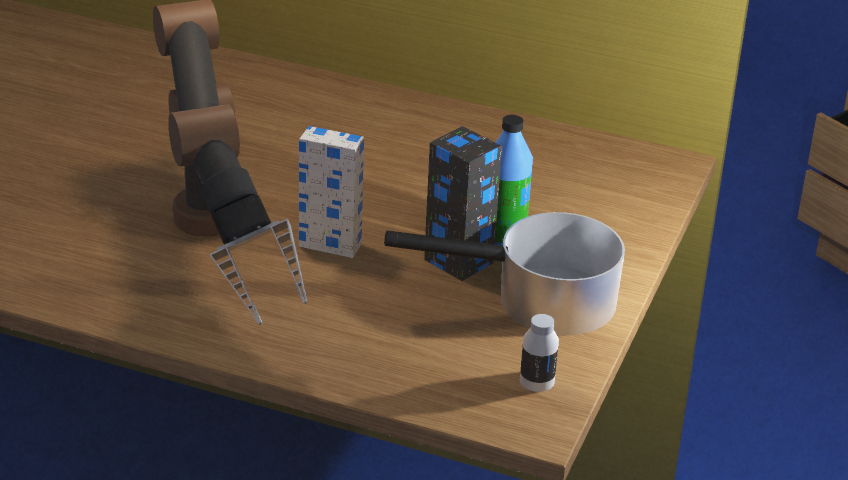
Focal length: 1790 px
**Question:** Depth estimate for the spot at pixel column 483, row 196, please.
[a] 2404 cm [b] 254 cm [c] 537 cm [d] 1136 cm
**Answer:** b

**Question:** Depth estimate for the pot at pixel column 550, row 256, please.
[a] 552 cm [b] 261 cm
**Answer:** b

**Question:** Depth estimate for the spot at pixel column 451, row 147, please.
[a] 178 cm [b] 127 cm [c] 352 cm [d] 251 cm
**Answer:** d

